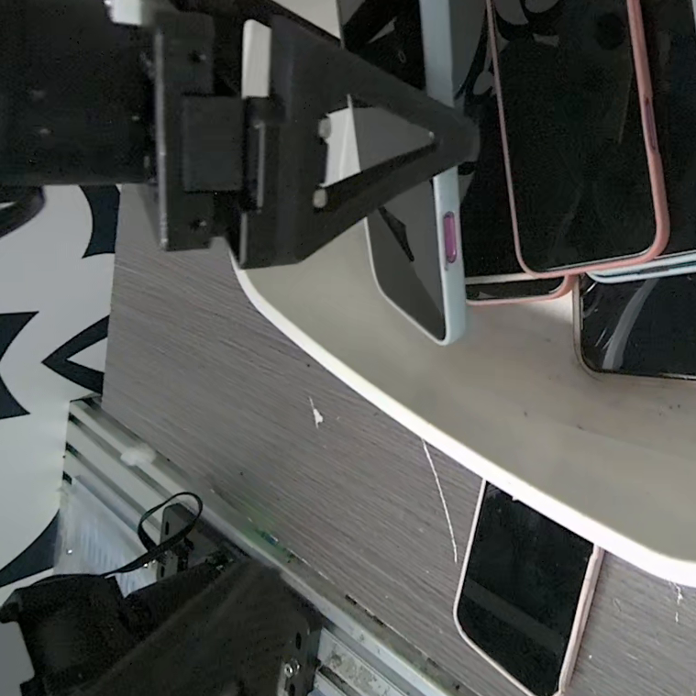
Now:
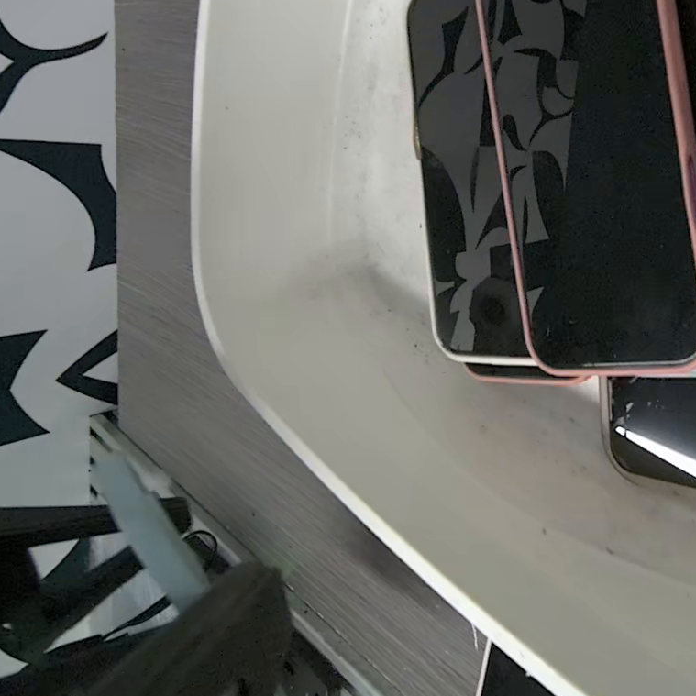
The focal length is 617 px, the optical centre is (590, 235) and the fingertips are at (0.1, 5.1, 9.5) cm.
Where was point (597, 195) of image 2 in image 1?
[575, 134]
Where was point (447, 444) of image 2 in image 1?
[445, 360]
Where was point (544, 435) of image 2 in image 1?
[524, 352]
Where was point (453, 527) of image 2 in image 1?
[455, 406]
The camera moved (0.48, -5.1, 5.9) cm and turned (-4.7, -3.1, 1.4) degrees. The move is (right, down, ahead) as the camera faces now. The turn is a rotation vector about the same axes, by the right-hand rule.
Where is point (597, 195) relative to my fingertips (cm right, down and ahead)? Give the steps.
In image 1: (575, 134)
Lens distortion: small
Corrected for the turn = (575, 134) rotated by (4.7, 3.1, -1.4) degrees = (605, 81)
Parallax in y = 81 - 195 = -114 px
Pixels from centre = 81 - 235 = -154 px
Depth = (focal length · move down - pixels from centre · move ahead) / parallax = (617 · (-5.1) - (-154) · 5.9) / (-114) = (-3146.7 - (-908.6)) / (-114) = -2238.1 / (-114) = 19.6 cm
Right of the camera = (x - centre x) · depth / focal length = (597 - 590) · 19.6 / 617 = 0.2 cm
Down from the camera = (y - centre y) · depth / focal length = (195 - 235) · 19.6 / 617 = -1.3 cm
Offset = (right, down, depth) - fingertips = (0.2, -1.3, 19.6) - (0.1, 5.1, 9.5) = (0.1, -6.4, 10.1) cm
If I closed now, would that point be between the fingertips? no
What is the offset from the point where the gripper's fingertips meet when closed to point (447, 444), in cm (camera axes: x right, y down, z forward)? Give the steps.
In image 1: (445, 360)
Lens distortion: small
Corrected for the turn = (445, 360) rotated by (4.7, 3.1, -1.4) degrees = (484, 310)
Parallax in y = 310 - 444 = -134 px
Pixels from centre = 310 - 235 = 75 px
Depth = (focal length · move down - pixels from centre · move ahead) / parallax = (617 · (-5.1) - 75 · 5.9) / (-134) = (-3146.7 - 442.5) / (-134) = -3589.2 / (-134) = 26.8 cm
Right of the camera ≈ -6.2 cm
Down from the camera ≈ 8.5 cm
Offset = (right, down, depth) - fingertips = (-6.2, 8.5, 26.8) - (0.1, 5.1, 9.5) = (-6.3, 3.4, 17.3) cm
If I closed now, would that point be between the fingertips? no
